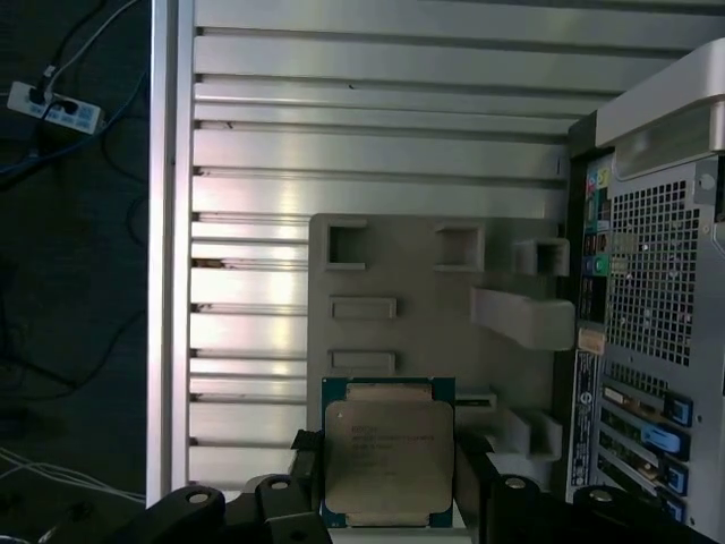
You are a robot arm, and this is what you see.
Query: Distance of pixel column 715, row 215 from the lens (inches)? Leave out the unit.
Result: 9.5
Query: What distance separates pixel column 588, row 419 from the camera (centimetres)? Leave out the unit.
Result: 38.4
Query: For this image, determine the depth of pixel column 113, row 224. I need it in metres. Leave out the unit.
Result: 1.145
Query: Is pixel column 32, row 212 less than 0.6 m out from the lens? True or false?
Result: False
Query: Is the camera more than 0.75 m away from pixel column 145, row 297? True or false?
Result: True
